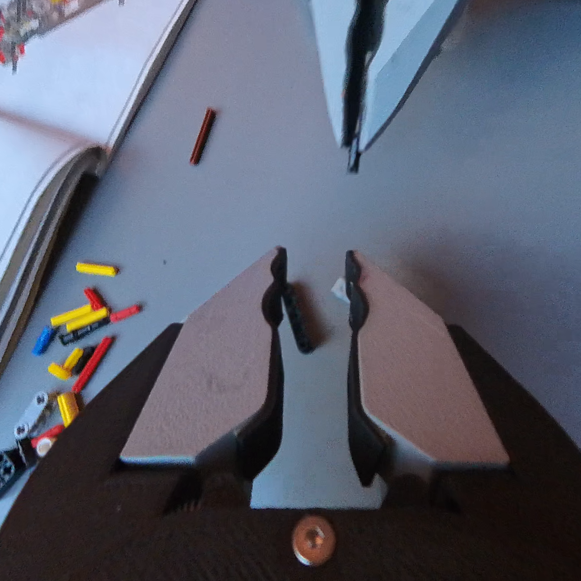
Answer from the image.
* **the brown axle at (x=203, y=134) vs the pin at (x=353, y=158) depth delta (meters):** 0.084
* **the open instruction booklet at (x=25, y=79) depth beyond the grey table at (x=517, y=228) (meters):** 0.072
* **nearer item, pixel (x=239, y=280) vs pixel (x=44, y=67):** pixel (x=239, y=280)
